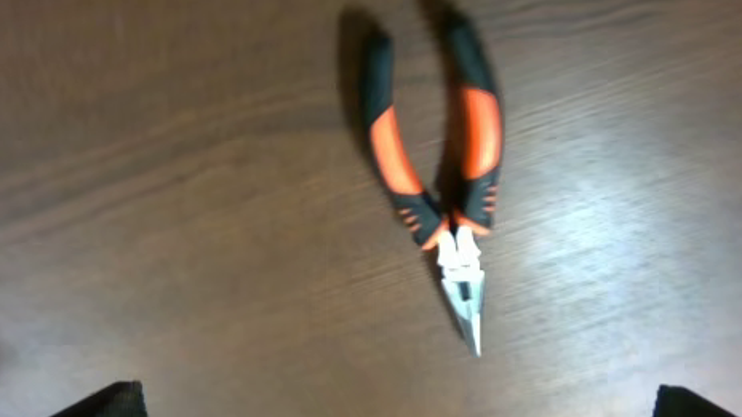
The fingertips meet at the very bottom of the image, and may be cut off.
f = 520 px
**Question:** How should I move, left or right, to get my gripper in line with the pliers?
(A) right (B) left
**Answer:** (A)

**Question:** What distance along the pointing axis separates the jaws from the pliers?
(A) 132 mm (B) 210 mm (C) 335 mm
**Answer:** (A)

